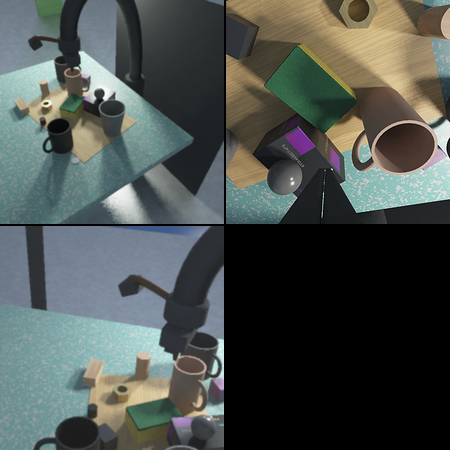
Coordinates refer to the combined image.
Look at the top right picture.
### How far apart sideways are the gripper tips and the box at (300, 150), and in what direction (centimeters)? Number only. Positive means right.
-3.8

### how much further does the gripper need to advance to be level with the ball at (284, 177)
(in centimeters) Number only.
6.3

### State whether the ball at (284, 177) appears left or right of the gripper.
left

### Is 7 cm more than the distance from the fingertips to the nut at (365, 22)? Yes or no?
No

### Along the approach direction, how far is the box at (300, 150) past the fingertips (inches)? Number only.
3.9

